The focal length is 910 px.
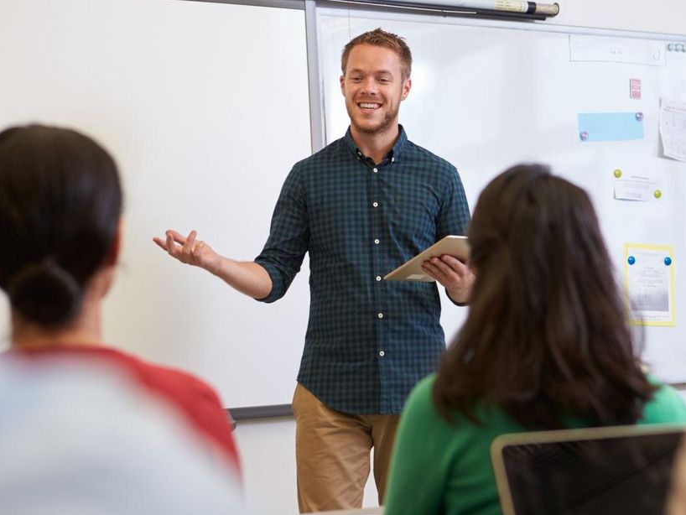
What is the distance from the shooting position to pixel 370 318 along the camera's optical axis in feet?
8.32

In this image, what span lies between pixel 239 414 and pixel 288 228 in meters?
0.75

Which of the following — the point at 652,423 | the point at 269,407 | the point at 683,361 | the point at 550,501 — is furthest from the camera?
the point at 683,361

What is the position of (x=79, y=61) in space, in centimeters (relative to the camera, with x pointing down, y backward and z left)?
(-62, -288, 84)

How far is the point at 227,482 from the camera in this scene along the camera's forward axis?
0.57 m

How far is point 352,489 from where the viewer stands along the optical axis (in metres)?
2.48

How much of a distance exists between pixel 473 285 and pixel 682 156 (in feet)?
9.39

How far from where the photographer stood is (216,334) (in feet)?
9.81

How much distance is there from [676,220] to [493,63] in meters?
1.02

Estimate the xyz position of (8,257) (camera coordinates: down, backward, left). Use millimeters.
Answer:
(0, -874, 322)

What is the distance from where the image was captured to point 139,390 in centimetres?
69

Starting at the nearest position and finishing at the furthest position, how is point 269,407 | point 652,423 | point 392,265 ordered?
point 652,423, point 392,265, point 269,407

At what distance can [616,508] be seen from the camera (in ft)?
2.91

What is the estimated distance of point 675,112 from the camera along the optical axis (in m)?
3.80

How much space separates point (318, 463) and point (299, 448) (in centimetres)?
8

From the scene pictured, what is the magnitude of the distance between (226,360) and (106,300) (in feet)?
1.46

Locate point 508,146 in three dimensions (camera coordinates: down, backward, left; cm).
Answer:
(-43, -355, -65)

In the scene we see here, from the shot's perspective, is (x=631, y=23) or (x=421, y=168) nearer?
(x=421, y=168)

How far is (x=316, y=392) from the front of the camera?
250 centimetres

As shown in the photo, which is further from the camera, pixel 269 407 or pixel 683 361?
pixel 683 361

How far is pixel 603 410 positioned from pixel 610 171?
2.71 metres

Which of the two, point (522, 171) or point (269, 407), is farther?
point (269, 407)

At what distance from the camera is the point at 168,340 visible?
9.59ft
